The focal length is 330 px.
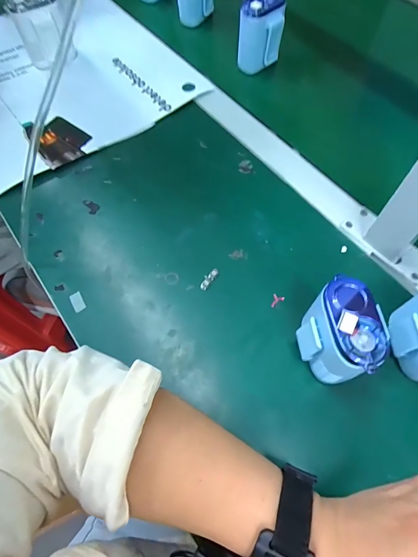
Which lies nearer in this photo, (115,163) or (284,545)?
(284,545)

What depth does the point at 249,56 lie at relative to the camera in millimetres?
480

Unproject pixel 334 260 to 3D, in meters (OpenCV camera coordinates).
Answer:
(0.134, -0.019, 0.356)

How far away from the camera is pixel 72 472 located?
0.218 metres

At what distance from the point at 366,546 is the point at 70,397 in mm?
194

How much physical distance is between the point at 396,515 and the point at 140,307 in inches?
9.93

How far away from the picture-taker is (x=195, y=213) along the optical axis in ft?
1.269

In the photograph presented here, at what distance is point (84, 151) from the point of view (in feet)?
1.383

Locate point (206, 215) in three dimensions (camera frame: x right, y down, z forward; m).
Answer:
(-0.003, -0.073, 0.385)

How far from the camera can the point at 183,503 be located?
20.9 cm

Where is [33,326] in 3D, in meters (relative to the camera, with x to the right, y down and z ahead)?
(-0.469, 0.128, 0.891)

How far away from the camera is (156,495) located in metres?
0.212

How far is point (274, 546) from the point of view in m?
0.192

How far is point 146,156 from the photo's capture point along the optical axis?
0.421 m

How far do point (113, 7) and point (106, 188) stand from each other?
37.3cm

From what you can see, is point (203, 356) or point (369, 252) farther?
point (369, 252)

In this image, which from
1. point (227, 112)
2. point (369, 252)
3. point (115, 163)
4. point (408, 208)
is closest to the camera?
point (408, 208)

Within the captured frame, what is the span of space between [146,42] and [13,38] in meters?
0.217

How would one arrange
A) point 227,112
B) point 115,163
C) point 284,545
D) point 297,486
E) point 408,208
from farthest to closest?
point 227,112 > point 115,163 > point 408,208 > point 297,486 > point 284,545

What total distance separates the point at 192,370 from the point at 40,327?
2.436 ft

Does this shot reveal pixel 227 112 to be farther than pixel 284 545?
Yes

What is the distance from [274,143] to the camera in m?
0.435

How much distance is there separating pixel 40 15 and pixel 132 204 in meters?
0.316
